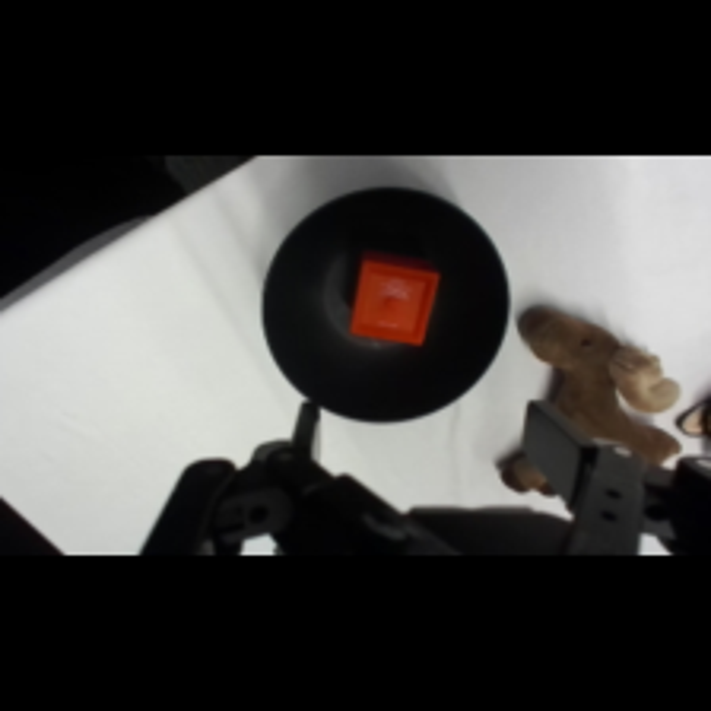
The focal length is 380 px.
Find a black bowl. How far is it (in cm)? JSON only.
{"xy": [312, 284], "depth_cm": 31.7}
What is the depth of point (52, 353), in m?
0.365
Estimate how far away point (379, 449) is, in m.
0.394
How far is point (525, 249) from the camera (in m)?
0.309
